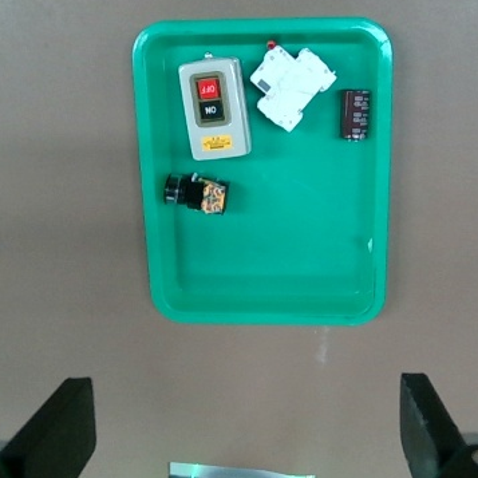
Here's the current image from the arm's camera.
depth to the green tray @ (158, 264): 57.8 centimeters
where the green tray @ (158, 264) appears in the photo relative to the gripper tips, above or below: above
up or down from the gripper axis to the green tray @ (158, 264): down
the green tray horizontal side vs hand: left
